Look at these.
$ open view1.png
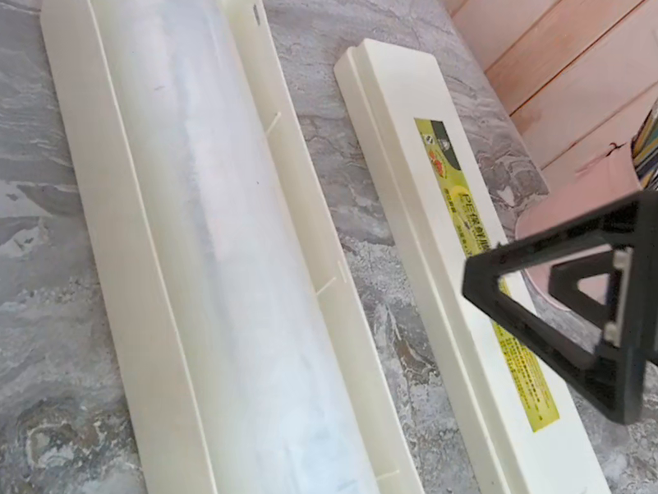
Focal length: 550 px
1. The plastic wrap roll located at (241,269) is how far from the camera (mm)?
218 mm.
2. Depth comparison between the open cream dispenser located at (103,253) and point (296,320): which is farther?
The open cream dispenser located at (103,253).
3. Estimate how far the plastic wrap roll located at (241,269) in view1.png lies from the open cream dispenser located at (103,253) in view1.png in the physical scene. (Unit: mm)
70 mm.
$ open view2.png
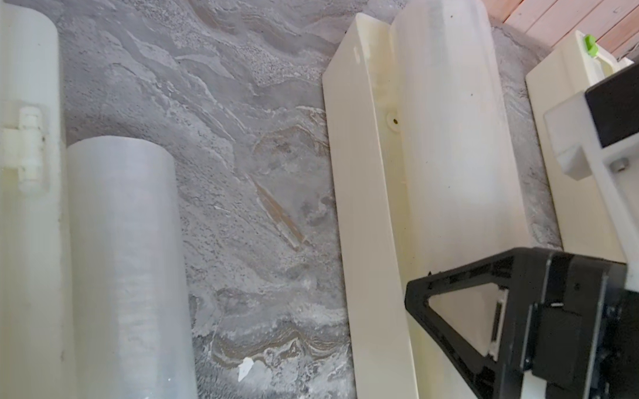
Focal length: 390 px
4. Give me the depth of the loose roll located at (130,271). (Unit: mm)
185 mm.
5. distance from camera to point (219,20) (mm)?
315 mm.
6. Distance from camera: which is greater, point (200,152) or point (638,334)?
Point (200,152).
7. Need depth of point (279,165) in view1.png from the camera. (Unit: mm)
278 mm.
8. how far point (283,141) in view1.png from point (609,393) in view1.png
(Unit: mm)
183 mm.
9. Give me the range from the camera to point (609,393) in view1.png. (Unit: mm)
156 mm.
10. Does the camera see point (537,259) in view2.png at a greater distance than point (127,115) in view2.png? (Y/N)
N.
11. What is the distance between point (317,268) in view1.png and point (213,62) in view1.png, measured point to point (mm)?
96 mm.
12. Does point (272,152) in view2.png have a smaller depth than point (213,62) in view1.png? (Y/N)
N.
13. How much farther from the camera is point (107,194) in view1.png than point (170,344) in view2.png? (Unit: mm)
64 mm.
